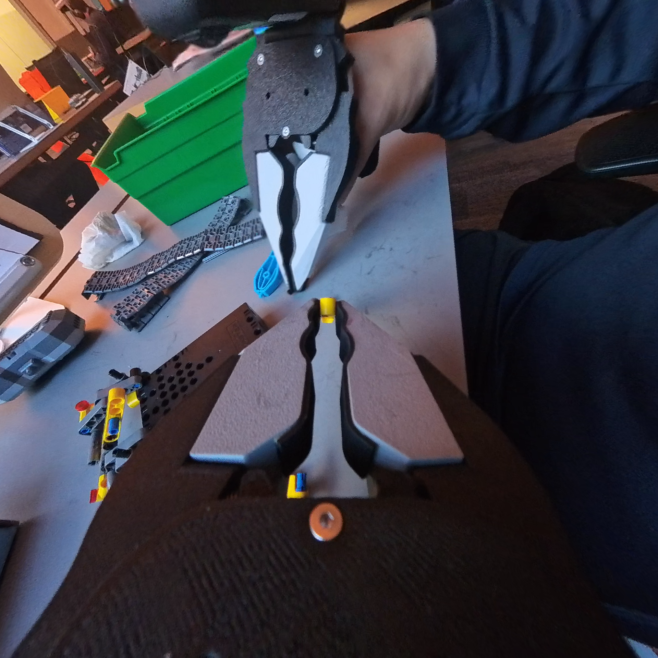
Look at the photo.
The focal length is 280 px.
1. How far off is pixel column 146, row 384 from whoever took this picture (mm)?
211 millimeters
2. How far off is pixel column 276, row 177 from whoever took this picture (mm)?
200 millimeters
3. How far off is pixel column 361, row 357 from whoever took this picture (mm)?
94 millimeters
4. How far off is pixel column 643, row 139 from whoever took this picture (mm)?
247 millimeters
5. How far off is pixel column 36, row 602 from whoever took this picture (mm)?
174 millimeters
